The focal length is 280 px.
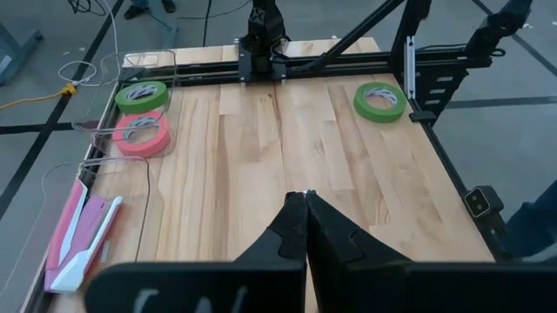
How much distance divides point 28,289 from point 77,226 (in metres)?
0.107

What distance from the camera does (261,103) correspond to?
0.710 meters

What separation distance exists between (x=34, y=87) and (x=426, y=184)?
266.8cm

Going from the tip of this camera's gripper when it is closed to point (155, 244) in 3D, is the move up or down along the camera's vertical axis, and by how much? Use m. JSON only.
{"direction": "down", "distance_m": 0.130}

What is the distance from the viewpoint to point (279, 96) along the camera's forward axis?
72.6cm

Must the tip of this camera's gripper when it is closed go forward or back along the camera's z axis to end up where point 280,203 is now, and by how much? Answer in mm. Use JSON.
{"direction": "forward", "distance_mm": 429}

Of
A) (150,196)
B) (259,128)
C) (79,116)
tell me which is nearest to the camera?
(150,196)

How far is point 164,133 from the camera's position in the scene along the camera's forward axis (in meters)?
0.611

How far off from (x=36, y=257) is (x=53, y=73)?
2360 millimetres

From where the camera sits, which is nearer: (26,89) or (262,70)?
(262,70)

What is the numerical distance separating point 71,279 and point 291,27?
8.641 feet

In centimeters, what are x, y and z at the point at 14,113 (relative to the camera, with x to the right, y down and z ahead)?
(-181.6, -31.2, 190.2)

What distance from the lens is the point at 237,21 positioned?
2.673 m

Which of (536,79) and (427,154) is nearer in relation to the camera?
(427,154)

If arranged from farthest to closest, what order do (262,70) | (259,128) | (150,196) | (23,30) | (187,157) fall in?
(23,30)
(262,70)
(259,128)
(187,157)
(150,196)

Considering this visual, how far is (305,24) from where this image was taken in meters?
2.642

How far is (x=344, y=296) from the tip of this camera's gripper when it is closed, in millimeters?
49

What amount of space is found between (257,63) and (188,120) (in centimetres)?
22.9

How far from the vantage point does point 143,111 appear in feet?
2.166

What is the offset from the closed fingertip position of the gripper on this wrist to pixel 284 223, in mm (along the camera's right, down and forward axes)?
(-9, -1, -30)

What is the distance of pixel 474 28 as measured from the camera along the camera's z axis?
2589 millimetres

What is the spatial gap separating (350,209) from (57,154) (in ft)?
6.165

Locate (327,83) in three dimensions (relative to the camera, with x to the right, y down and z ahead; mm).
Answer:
(125, -202, 754)

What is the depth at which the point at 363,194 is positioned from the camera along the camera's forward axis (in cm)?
54.9

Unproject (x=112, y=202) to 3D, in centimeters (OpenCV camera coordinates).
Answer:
(-32.0, 8.2, 53.3)

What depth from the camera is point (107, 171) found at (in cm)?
58.5
